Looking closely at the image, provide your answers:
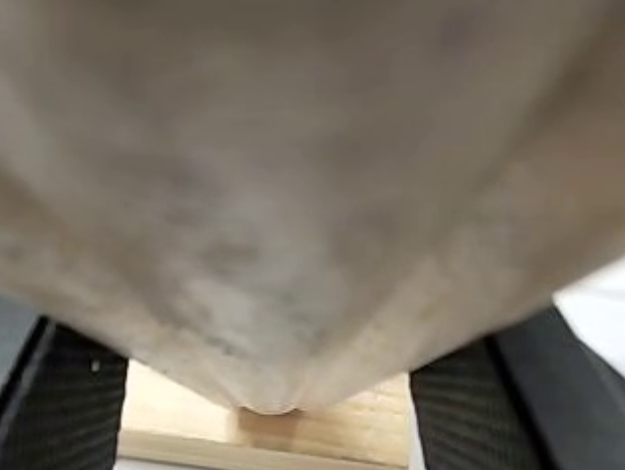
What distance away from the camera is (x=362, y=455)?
0.19 m

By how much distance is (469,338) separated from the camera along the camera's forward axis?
0.07m

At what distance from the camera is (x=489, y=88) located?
0.04m

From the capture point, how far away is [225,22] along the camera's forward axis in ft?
0.11

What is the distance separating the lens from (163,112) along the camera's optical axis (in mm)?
39

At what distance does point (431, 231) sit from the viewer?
5.1 centimetres

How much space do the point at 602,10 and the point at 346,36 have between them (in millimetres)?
15

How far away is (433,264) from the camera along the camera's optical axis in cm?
5.5

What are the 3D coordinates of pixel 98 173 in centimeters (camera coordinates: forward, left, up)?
(4.4, 1.6, 0.5)

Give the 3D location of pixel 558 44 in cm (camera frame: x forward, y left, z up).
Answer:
(3.7, -1.4, 1.1)

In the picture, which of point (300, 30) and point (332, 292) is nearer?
point (300, 30)

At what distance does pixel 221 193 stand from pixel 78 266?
0.062 feet

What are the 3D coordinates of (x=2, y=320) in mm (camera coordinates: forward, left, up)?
(65, 35, -10)

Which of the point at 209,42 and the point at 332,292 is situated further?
the point at 332,292

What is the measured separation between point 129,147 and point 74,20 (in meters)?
0.01

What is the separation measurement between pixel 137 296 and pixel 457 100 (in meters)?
0.04

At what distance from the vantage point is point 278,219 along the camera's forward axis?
0.05m

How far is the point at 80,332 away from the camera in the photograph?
0.07 m

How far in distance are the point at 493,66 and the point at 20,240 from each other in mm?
41

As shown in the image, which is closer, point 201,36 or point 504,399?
point 201,36
